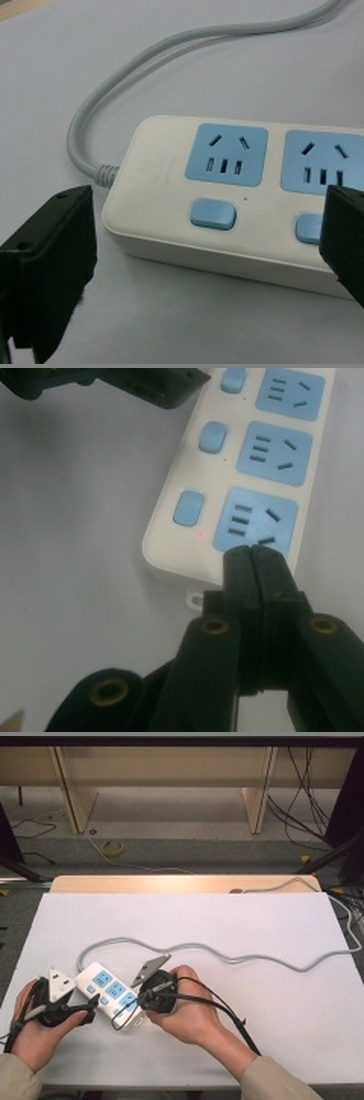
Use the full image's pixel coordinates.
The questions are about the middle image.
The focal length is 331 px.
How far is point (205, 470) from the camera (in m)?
0.163
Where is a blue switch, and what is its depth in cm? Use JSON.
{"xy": [190, 508], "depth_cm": 15.5}
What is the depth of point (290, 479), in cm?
16.2
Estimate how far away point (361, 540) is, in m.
0.184
